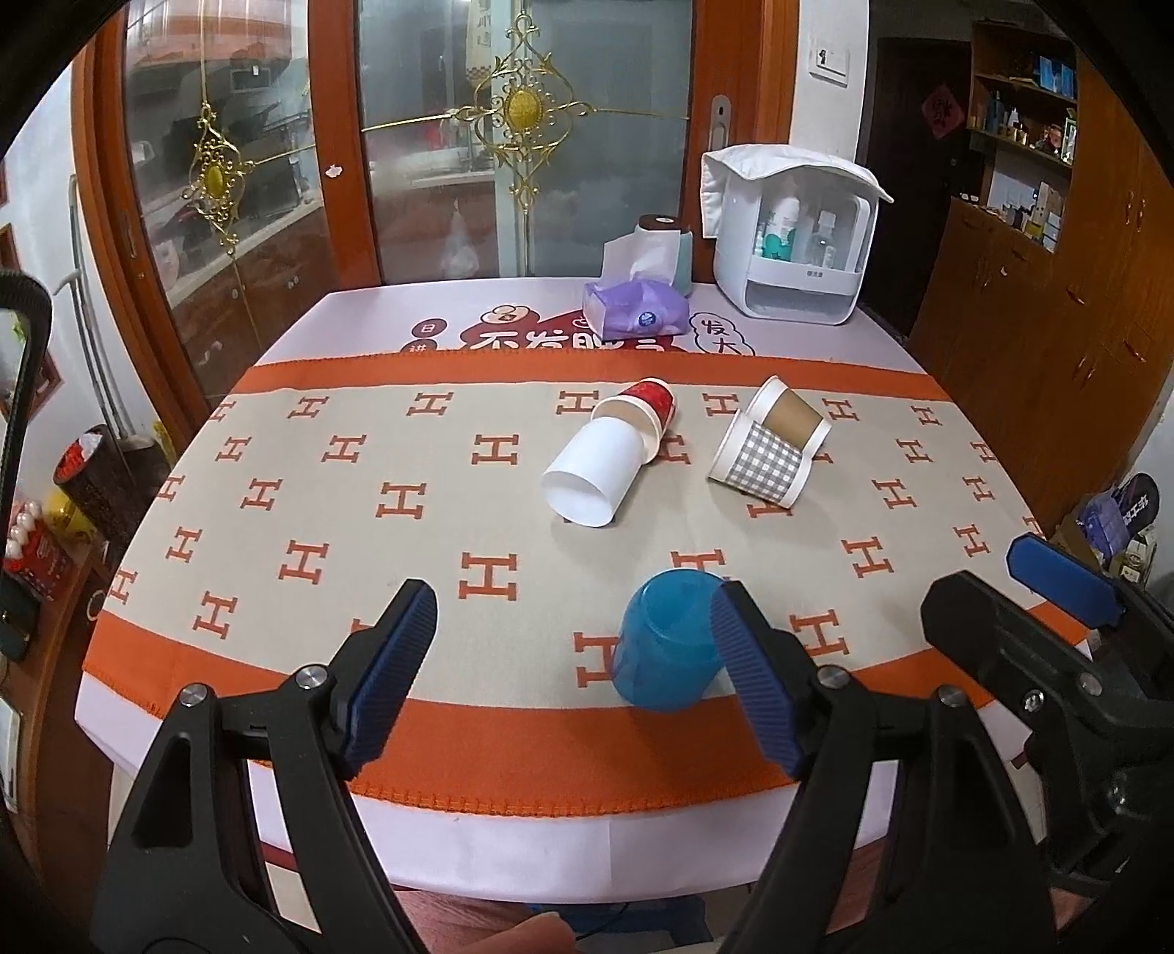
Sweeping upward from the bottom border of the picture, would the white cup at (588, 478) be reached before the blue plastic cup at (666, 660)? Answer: No
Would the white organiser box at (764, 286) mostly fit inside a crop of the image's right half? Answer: Yes
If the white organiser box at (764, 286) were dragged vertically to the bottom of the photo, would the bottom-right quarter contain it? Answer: Yes
